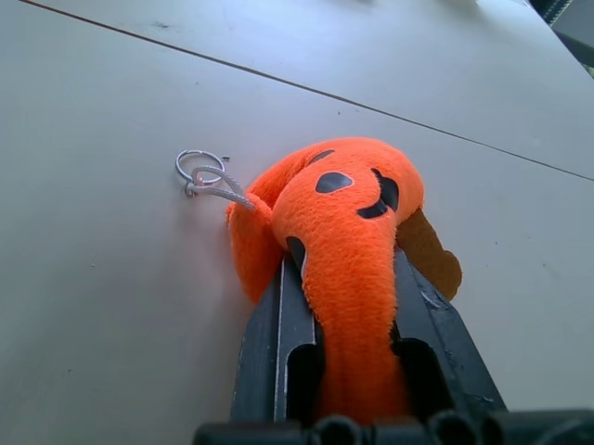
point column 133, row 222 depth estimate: 12.0 centimetres.
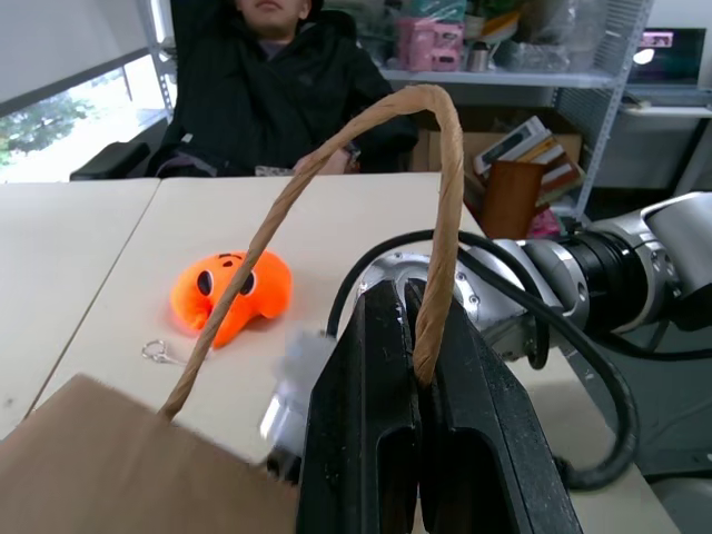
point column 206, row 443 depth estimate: 12.4 centimetres.
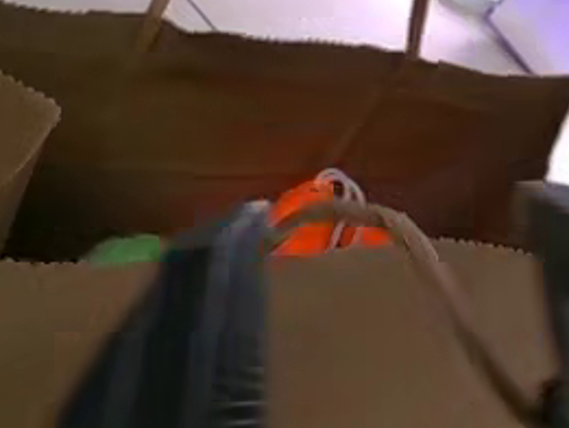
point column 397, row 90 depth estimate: 23.9 centimetres.
